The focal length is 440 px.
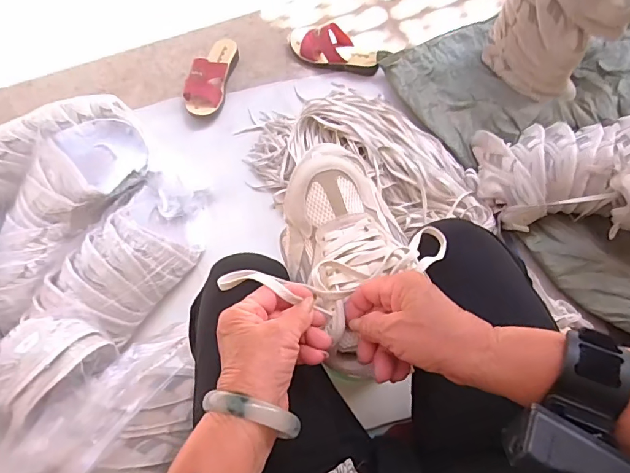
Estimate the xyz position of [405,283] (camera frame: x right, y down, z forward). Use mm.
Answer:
(66, 34, 318)

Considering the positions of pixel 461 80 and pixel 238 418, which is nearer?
pixel 238 418

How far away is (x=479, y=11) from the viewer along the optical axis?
116.0 cm

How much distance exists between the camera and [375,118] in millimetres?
876

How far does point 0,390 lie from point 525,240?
0.91 m

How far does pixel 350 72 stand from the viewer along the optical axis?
3.517 ft

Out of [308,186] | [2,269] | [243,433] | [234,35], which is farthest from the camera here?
[234,35]

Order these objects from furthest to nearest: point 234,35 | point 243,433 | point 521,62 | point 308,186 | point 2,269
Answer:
point 234,35 → point 521,62 → point 2,269 → point 308,186 → point 243,433

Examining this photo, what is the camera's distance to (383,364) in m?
0.34

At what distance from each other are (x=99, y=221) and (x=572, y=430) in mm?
740

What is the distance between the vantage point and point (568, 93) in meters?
1.03

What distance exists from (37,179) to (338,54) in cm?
70.1

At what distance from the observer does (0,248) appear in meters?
0.76

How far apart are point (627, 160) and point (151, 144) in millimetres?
933

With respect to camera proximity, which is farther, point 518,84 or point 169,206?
point 518,84

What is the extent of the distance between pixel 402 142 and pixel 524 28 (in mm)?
402

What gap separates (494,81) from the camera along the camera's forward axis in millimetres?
1057

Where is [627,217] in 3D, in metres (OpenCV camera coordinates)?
(0.530, -0.032, 0.742)

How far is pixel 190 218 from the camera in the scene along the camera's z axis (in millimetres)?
893

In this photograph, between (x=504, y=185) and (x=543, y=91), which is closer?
(x=504, y=185)

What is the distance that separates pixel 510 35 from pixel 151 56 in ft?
2.86

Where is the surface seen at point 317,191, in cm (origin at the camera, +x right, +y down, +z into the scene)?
(0.2, -4.3, 41.7)

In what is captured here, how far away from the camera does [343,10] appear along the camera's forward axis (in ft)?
3.86
